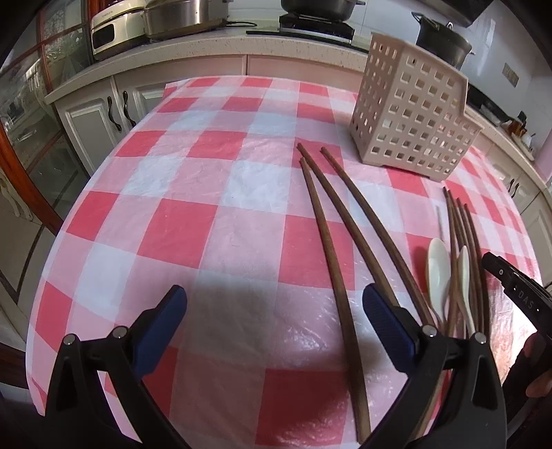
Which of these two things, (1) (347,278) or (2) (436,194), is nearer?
(1) (347,278)

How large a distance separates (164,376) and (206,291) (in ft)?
0.224

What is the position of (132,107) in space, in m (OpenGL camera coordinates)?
(-0.404, 0.341, -0.433)

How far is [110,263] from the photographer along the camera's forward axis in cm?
13.5

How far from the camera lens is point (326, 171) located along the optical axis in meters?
0.208

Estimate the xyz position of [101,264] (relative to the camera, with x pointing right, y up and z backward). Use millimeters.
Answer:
(-146, -31, -133)

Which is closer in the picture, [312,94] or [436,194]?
[436,194]

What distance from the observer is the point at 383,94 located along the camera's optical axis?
156mm

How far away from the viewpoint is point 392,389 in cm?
10.0

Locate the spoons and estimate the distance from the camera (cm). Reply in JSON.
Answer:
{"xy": [440, 272], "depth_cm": 13.7}

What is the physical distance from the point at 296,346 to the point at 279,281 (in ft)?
0.150

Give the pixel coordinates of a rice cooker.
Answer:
(114, 27)

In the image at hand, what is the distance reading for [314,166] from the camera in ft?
0.675

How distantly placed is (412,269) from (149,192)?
249mm

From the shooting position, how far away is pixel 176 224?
0.526ft

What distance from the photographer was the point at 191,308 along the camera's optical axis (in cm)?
12.6

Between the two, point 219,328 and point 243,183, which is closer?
point 219,328

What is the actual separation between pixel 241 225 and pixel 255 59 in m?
0.387

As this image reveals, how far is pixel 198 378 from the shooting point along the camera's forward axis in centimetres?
10.1
